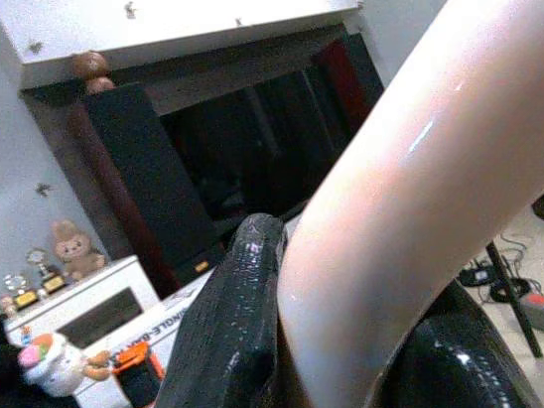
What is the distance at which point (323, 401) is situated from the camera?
0.205 ft

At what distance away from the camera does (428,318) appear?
0.061m

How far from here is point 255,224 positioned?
87mm

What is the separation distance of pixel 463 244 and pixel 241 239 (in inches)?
1.59

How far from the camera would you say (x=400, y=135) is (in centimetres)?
5.7

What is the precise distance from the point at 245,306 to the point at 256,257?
1.3cm

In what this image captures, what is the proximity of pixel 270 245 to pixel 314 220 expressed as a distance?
1.4 centimetres

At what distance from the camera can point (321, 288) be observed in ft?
0.200

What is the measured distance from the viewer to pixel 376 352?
6.0 cm

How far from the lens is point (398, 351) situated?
0.062m

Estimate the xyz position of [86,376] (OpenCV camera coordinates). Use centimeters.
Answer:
(-27.5, 25.7, 61.4)

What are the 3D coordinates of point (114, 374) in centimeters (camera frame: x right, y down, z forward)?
(-24.7, 26.9, 64.9)

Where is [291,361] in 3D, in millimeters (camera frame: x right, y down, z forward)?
(3, 24, 63)

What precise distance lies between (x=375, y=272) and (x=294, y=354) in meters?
0.018

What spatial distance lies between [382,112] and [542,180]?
0.026 m

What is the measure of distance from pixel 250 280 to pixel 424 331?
27mm

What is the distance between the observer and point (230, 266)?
2.73 inches

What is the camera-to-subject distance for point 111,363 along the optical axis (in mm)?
670
